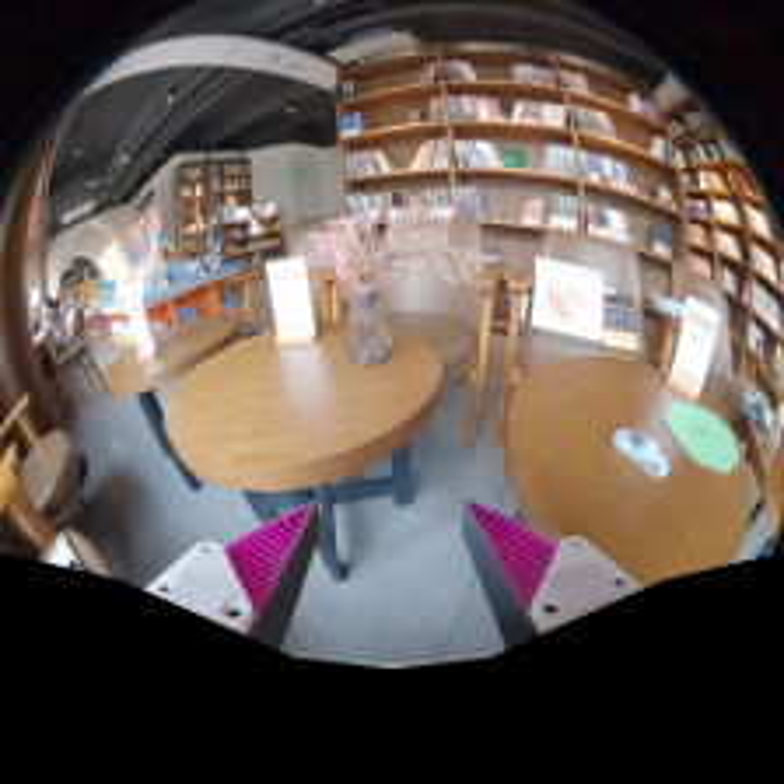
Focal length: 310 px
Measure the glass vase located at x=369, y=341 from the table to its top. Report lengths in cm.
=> 13 centimetres
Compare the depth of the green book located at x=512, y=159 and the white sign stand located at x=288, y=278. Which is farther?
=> the green book
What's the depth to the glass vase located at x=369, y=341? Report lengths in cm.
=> 59 centimetres
